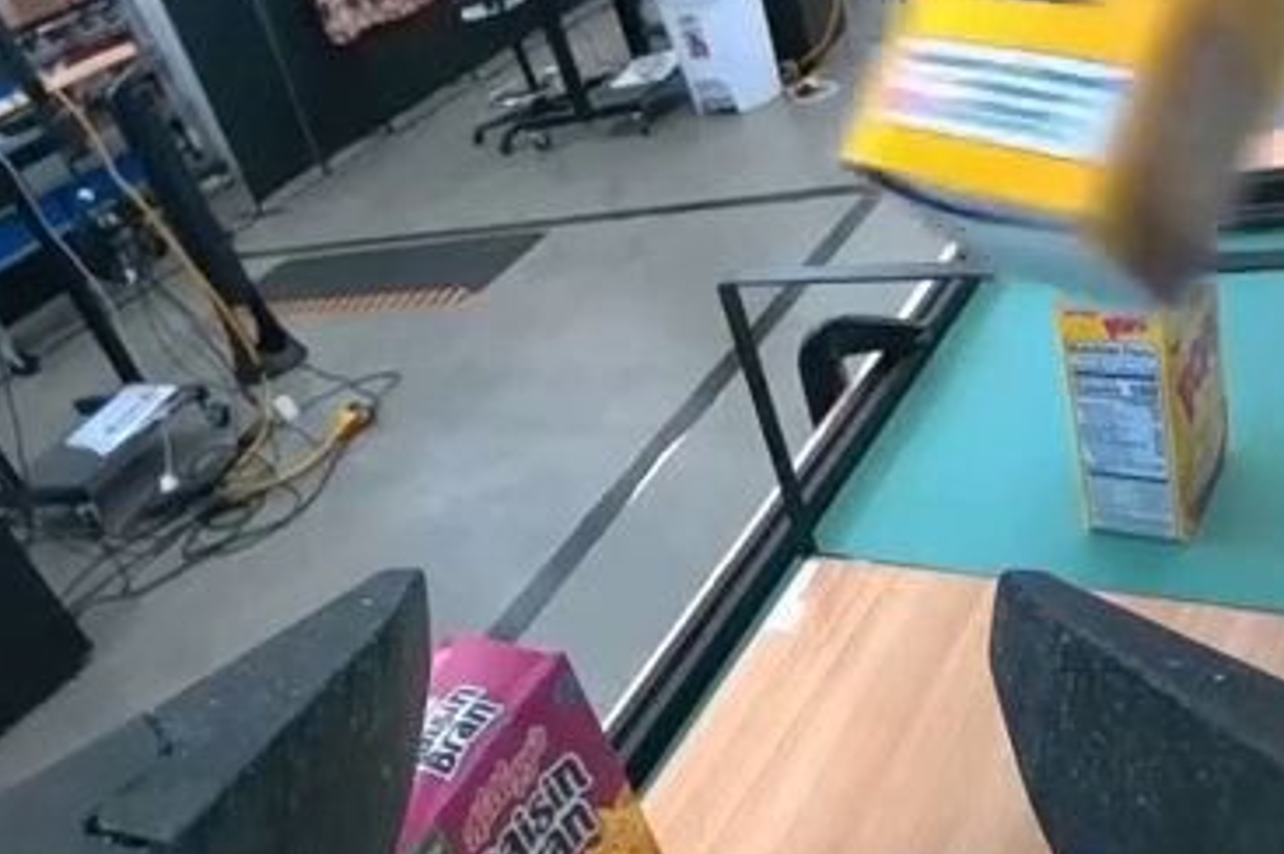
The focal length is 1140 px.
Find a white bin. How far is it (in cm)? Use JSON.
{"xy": [711, 19], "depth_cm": 419.6}
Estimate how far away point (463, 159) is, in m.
5.146
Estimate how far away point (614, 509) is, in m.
2.296
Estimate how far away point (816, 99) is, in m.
4.087
